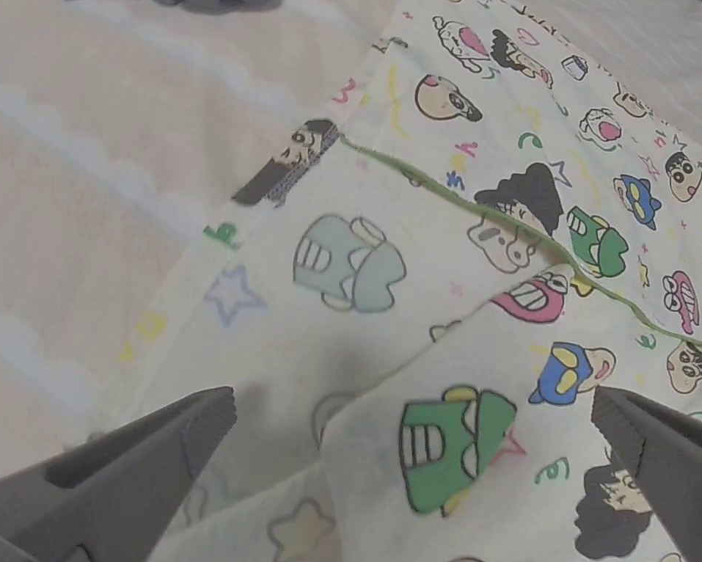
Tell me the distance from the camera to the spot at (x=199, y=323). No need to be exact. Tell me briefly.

14 cm or so.

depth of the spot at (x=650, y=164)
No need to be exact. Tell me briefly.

24 cm from the camera.

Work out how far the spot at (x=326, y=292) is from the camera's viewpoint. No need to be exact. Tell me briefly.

Estimated at 15 cm.

